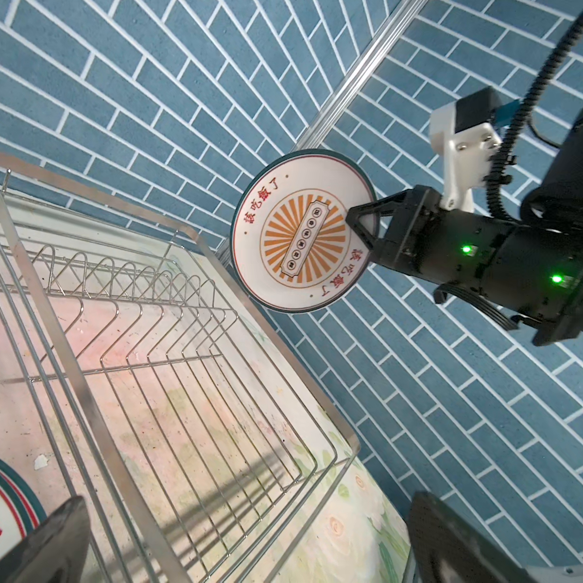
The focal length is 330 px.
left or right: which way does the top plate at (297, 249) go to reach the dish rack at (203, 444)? left
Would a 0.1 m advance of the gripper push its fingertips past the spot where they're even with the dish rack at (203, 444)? no
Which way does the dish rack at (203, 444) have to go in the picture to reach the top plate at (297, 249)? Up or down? up
